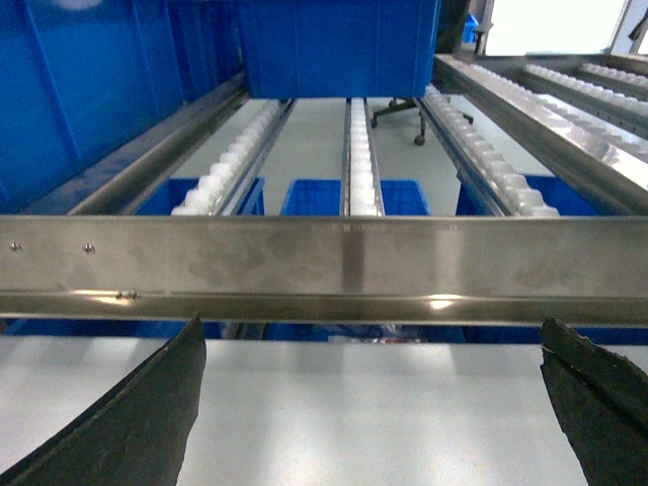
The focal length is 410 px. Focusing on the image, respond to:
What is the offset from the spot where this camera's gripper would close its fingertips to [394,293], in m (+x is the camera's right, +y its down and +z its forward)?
(0.038, 0.008, 0.203)

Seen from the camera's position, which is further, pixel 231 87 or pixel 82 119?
pixel 231 87

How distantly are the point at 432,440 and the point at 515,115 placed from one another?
44.3 cm

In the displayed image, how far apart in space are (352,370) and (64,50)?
40.8 cm

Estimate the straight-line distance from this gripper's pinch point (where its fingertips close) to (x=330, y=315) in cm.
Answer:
22.3

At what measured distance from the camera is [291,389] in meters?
0.372

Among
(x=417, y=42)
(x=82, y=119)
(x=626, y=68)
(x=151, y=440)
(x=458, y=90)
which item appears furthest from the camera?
(x=626, y=68)

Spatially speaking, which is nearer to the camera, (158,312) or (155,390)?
(155,390)

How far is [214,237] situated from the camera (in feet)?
0.923

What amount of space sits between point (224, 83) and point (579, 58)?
3.219 ft

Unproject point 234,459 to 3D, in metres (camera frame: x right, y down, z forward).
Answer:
(-0.078, 0.168, 0.325)

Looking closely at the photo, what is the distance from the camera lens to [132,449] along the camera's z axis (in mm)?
69

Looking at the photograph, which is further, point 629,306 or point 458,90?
point 458,90

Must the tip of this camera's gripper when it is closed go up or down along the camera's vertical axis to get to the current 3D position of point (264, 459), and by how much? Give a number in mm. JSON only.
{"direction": "down", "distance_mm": 145}

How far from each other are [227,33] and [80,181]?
553 mm

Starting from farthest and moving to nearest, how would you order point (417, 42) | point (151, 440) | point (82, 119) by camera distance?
point (417, 42)
point (82, 119)
point (151, 440)

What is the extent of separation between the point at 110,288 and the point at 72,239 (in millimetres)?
46

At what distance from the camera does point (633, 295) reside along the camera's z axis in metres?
0.293

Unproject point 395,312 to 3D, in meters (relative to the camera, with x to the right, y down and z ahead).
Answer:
(0.050, 0.047, 0.316)

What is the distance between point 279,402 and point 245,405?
0.100ft

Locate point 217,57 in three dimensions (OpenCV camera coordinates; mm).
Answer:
(-211, -360, 749)

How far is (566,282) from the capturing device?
289mm

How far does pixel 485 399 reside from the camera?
36.0cm

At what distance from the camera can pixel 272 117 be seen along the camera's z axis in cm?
66.7

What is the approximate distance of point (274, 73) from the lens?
2.353 feet

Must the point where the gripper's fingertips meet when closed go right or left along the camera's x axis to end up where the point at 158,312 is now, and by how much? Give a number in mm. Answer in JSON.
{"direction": "left", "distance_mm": 147}

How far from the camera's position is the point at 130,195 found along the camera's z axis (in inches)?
14.91
